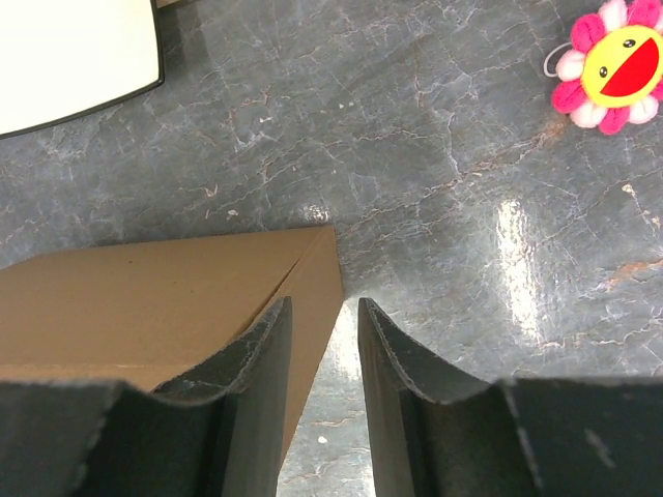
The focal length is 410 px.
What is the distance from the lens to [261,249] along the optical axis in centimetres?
26.6

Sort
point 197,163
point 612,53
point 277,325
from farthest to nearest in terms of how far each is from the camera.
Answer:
point 197,163
point 612,53
point 277,325

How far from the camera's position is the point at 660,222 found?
238 mm

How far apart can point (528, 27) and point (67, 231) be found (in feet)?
1.327

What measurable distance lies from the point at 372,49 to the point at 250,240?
153 millimetres

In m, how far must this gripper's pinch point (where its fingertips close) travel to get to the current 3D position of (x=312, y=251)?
0.099

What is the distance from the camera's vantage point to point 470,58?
249 mm

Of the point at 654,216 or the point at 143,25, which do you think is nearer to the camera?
the point at 654,216

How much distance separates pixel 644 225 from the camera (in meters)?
0.241

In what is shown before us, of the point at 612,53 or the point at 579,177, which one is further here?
the point at 579,177

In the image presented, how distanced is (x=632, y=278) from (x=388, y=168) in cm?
16.7

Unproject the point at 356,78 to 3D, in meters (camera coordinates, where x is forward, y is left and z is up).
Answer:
(0.271, -0.018, 0.115)

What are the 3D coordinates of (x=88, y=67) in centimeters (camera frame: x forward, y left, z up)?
(29.4, 17.7, 13.3)

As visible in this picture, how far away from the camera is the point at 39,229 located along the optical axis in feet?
1.266

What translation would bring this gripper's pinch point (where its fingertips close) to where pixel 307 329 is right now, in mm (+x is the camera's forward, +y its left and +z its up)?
(72, 10, -23)

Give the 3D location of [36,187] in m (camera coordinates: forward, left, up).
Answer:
(0.375, 0.274, 0.058)

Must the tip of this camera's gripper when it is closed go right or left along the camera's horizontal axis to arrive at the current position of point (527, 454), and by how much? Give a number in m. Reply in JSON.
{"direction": "right", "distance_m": 0.018}

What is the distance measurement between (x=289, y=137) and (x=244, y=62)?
0.205ft

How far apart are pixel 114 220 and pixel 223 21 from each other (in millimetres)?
191

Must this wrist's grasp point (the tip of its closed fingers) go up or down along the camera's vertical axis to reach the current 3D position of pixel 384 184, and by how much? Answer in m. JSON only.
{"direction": "up", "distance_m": 0.066}

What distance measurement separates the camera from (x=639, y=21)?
20.4 centimetres

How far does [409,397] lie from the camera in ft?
0.207

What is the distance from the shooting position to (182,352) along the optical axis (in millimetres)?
153

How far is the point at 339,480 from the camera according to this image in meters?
0.345

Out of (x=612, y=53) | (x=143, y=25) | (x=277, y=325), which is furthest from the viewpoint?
(x=143, y=25)

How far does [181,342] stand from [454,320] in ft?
0.639

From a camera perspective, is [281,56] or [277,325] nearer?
[277,325]
